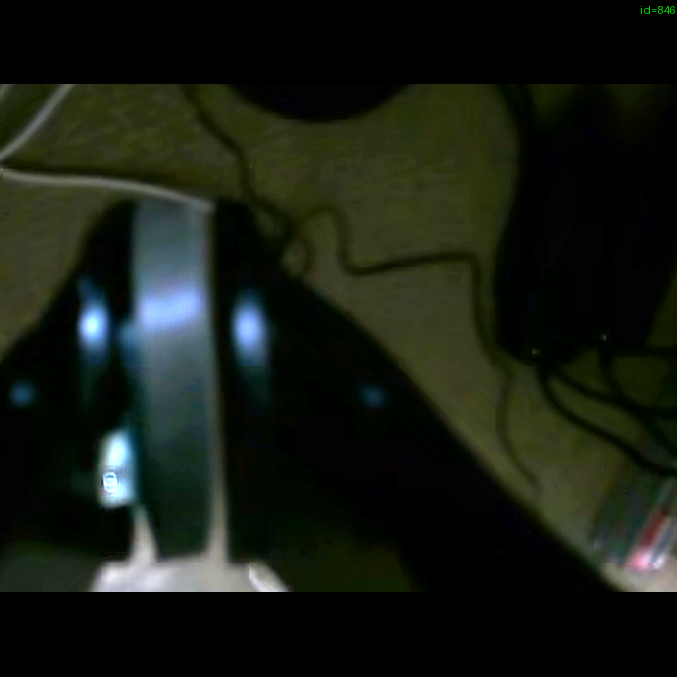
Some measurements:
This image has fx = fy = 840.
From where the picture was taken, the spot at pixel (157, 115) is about 49.6 centimetres away.
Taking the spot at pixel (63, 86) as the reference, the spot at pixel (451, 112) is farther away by 11.5 centimetres.
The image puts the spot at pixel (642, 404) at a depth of 73.0 centimetres.
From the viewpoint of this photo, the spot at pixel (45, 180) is 47.3 centimetres away.
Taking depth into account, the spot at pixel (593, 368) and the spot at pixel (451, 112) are 24.4 centimetres apart.
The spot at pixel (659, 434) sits 75.0 centimetres from the camera.
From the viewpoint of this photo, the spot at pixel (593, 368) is 69.9 centimetres away.
